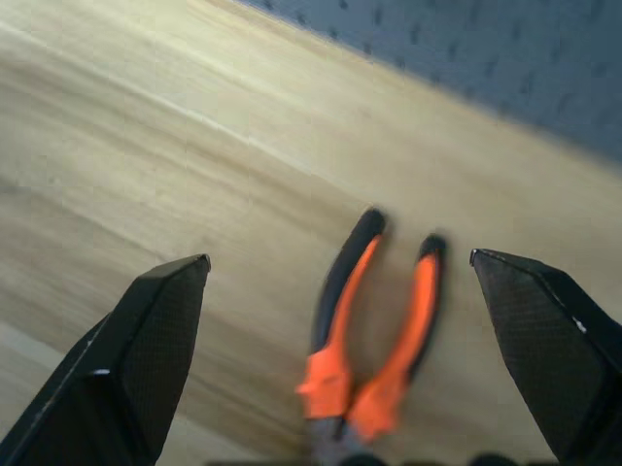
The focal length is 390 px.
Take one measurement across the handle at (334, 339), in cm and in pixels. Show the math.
True span: about 9.2 cm
Edges: (318, 418), (360, 218)
Apparent span = sqrt((360 - 318)^2 + (418 - 218)^2) = 204 px
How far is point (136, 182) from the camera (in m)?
0.19
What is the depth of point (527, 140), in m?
0.24
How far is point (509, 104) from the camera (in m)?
0.23
